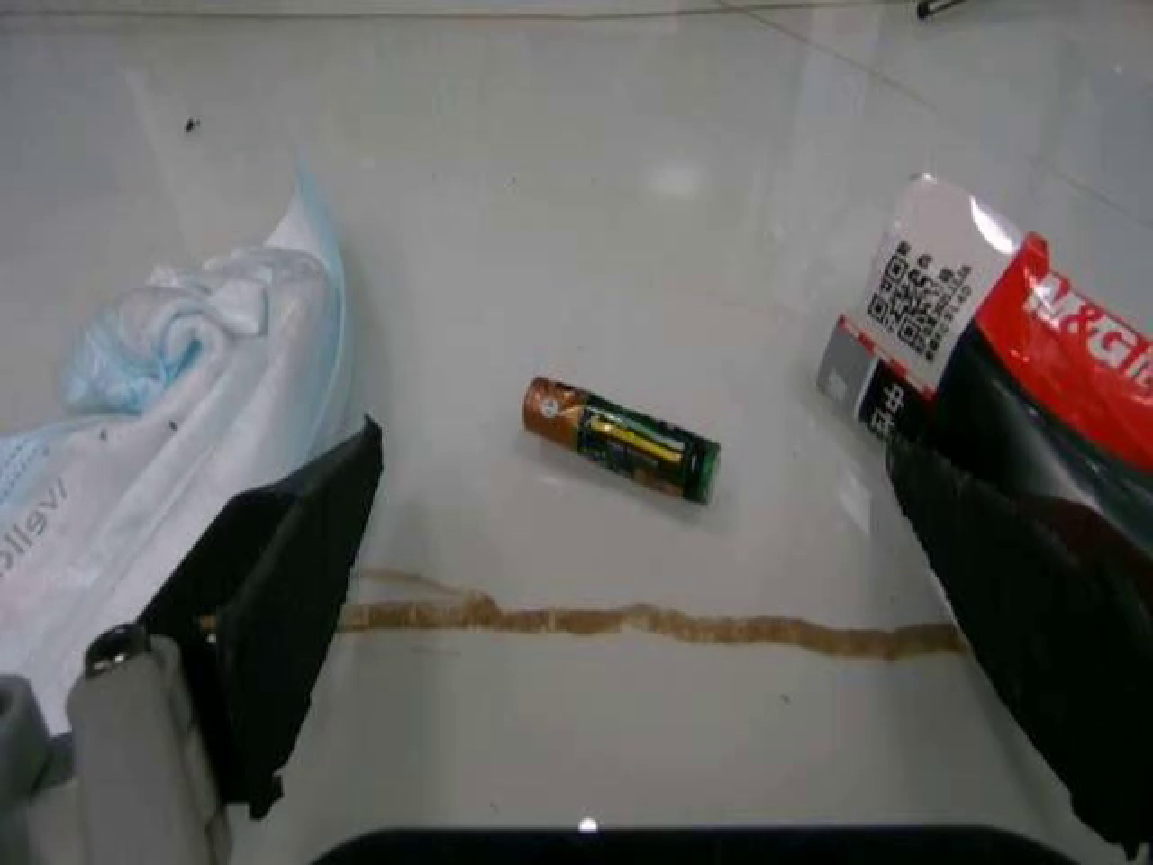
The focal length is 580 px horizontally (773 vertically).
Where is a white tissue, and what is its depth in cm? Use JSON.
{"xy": [172, 406], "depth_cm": 12.7}
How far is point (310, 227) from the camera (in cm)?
16.9
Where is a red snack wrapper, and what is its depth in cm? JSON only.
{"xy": [1054, 370], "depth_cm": 9.0}
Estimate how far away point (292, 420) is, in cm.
13.3
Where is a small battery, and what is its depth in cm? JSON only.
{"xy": [622, 438], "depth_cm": 12.0}
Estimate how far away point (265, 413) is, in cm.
12.9
